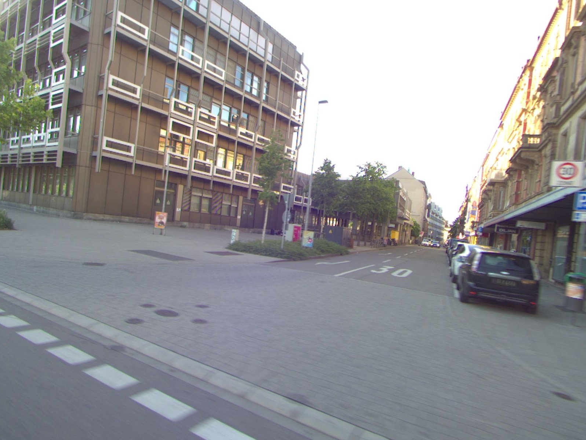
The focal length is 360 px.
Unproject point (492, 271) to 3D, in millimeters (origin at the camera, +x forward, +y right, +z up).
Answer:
(9091, 4928, -1227)

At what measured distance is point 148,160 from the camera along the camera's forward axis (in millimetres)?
27832

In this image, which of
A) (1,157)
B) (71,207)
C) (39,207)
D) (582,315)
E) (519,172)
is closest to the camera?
(582,315)

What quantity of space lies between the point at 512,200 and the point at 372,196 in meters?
13.2

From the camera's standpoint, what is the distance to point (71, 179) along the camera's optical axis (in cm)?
2503

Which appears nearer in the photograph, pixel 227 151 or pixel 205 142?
pixel 205 142

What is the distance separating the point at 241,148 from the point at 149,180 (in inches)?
428

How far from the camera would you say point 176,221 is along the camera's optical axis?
3040 centimetres

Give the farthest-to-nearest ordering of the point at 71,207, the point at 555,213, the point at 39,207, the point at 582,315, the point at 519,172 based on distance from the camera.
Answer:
the point at 519,172
the point at 39,207
the point at 71,207
the point at 555,213
the point at 582,315

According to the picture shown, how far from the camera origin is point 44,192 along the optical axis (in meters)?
27.0

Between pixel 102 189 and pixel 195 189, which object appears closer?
pixel 102 189

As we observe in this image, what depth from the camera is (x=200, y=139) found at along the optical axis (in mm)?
31892

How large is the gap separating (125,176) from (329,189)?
1504 cm

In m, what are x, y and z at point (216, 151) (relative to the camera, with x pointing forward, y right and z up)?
(33.52, -7.18, 6.12)

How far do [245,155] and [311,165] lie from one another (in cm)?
1684

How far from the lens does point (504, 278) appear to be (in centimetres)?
898

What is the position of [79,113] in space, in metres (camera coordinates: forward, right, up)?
(24.37, -14.62, 6.96)

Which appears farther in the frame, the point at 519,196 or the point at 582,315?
the point at 519,196

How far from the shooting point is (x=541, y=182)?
75.7 feet

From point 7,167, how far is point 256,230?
23812 mm

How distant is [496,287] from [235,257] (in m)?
9.07

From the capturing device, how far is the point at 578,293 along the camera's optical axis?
805cm

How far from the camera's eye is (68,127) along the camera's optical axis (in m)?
25.9
